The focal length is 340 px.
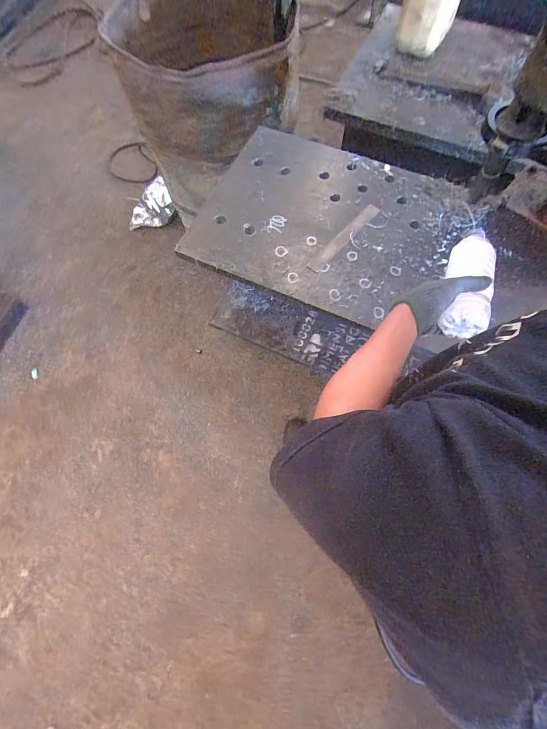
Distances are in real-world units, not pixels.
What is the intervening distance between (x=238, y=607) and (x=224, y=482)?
431 millimetres

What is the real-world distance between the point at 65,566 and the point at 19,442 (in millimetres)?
543

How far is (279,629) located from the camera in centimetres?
120.8

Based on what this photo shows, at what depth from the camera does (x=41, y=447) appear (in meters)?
1.433

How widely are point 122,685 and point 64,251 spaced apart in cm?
181.9

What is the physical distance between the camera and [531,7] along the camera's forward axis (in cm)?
102.5

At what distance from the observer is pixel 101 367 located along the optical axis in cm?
154.2

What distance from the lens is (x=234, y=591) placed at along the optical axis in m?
1.252

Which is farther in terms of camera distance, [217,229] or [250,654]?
[250,654]

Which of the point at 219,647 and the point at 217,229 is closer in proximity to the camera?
the point at 217,229

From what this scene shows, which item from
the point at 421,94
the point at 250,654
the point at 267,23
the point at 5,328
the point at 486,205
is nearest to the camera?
the point at 486,205

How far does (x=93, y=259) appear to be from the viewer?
1725 millimetres

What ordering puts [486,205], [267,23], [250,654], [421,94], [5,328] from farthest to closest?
1. [5,328]
2. [267,23]
3. [250,654]
4. [421,94]
5. [486,205]

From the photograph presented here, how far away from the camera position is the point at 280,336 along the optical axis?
3.640ft

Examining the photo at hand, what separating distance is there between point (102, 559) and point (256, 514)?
0.593 m

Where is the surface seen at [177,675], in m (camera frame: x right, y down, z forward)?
(-0.326, 1.055, 1.169)

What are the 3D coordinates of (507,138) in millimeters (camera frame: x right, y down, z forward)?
(422, -408, 622)

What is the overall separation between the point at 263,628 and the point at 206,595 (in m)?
0.230

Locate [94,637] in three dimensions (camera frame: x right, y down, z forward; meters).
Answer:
(-0.630, 0.960, 1.213)

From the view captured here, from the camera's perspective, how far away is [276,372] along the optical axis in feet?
4.919

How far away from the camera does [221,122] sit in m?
1.095

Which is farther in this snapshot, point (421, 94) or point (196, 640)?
point (196, 640)

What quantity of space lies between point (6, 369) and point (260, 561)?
140.7cm
